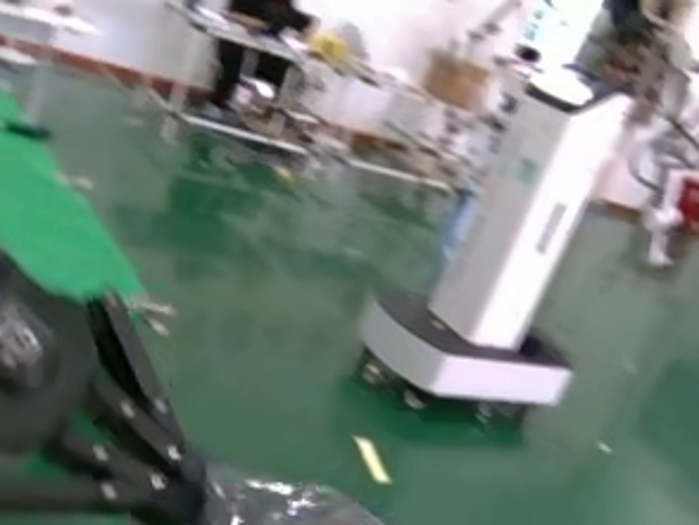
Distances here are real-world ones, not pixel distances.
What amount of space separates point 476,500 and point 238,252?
1813 millimetres

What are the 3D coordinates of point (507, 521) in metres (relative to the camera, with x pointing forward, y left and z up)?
(2.711, -0.467, -0.768)

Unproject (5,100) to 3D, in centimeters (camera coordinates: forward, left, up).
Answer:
(218.0, 79.7, 37.2)

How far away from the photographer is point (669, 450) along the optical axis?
3752 mm

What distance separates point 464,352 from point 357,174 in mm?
3593

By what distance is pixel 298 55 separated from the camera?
18.969 ft

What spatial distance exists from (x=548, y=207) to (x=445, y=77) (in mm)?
3572

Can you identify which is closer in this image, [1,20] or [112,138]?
[1,20]

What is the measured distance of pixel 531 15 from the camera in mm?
7335

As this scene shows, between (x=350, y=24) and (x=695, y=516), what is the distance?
4509 mm

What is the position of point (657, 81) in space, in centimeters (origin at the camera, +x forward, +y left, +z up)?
(302.5, -96.9, 56.4)

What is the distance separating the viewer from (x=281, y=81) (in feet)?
20.30

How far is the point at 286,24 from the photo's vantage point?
6.02 m

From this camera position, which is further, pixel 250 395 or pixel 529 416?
pixel 529 416

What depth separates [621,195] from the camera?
8071 mm

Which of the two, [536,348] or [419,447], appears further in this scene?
[536,348]

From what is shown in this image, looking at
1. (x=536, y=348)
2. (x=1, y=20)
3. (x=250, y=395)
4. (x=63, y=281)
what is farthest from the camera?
(x=1, y=20)

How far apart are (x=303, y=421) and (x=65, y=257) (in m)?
1.55

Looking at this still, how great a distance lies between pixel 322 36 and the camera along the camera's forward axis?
6054 millimetres

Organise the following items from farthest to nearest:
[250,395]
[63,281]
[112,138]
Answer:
[112,138]
[250,395]
[63,281]

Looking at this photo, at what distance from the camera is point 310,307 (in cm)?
385.2

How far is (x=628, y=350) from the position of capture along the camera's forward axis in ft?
16.05

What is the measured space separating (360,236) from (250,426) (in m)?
2.50
